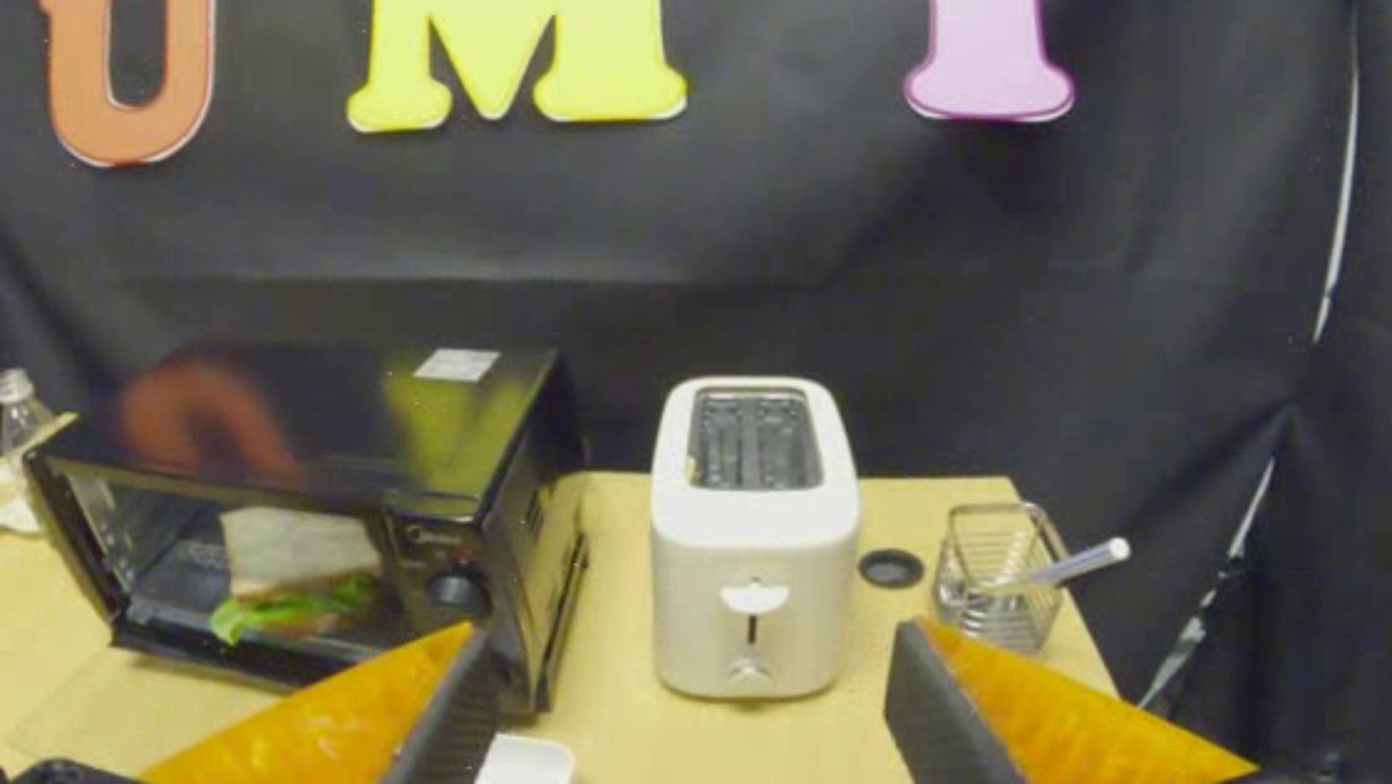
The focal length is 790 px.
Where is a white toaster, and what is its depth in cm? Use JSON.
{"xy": [755, 482], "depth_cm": 43.0}
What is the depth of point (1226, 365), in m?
0.69
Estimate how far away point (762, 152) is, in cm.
71.4
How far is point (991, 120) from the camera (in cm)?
66.4
